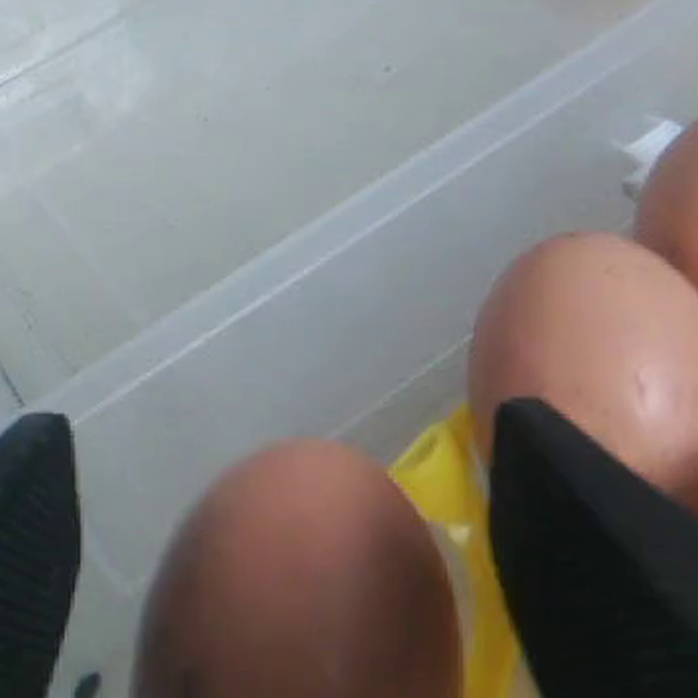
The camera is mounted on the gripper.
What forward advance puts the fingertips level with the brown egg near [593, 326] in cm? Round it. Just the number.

3

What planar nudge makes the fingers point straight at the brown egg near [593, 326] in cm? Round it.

5 to the right / 1 up

